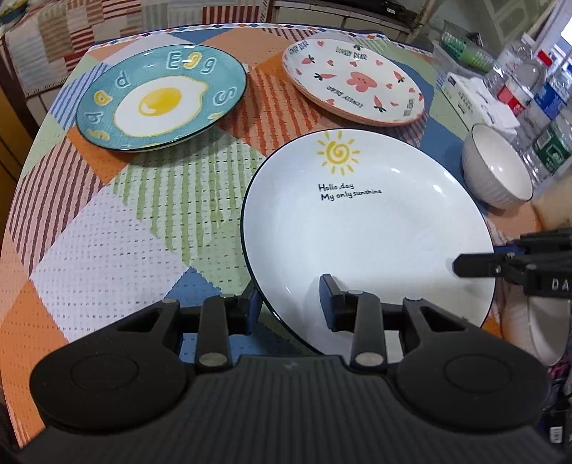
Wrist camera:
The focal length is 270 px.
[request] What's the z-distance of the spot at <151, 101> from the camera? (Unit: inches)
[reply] 10.1in
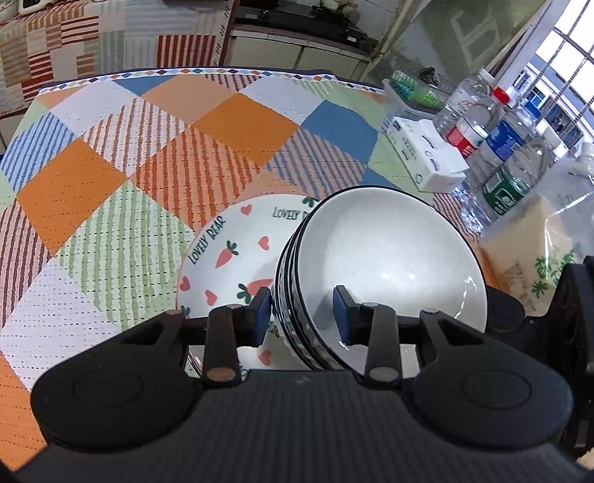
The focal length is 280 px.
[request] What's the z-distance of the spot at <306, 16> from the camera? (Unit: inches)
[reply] 41.2in
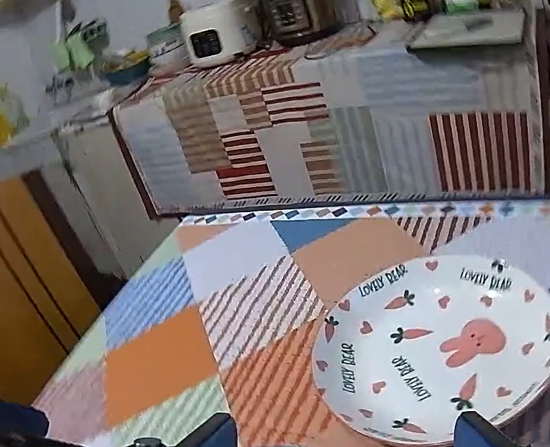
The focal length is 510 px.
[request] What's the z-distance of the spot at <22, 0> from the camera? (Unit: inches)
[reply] 83.6in
